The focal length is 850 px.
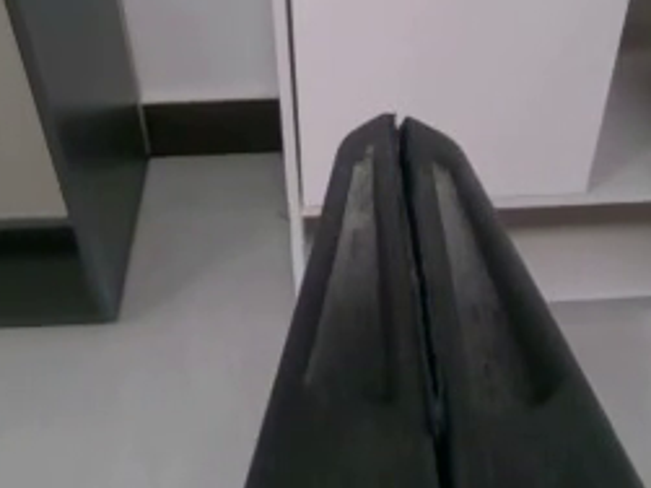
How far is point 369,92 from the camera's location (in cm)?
62.6

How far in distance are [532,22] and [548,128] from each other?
0.096m

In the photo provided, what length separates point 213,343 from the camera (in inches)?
30.81

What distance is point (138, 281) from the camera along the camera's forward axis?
0.837m

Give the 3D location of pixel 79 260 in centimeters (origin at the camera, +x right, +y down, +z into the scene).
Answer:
(-22.8, 1.5, 79.2)

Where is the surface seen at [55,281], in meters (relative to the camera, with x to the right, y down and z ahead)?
(-0.247, 0.034, 0.783)

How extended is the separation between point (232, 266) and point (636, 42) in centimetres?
45.8

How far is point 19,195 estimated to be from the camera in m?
0.677

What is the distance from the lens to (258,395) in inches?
29.22

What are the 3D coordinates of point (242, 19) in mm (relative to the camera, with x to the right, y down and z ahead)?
(-88, -232, 875)

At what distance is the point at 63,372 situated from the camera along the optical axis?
764mm

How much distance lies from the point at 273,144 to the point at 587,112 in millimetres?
411

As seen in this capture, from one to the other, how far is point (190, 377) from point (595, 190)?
1.250 feet

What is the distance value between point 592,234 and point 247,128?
0.390 metres

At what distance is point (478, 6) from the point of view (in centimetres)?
58.1

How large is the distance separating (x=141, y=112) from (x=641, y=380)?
1.882 ft

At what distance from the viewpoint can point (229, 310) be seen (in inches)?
31.82

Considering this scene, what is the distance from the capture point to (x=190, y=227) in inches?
34.81
